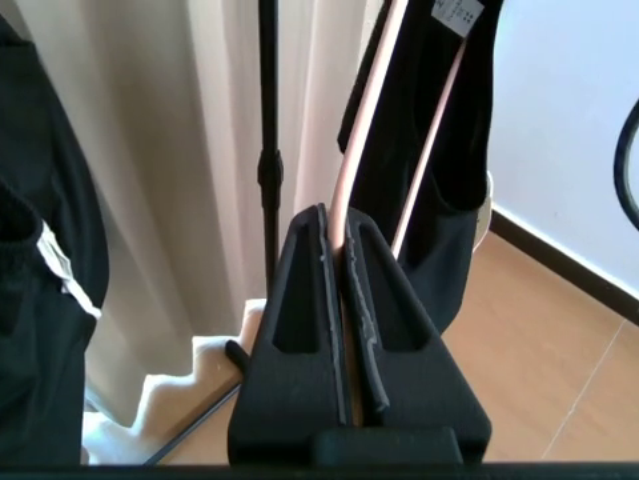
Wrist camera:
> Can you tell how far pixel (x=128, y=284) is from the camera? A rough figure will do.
0.83 m
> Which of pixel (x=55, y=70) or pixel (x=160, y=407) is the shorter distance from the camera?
pixel (x=55, y=70)
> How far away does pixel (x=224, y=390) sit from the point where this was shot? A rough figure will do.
1.19 m
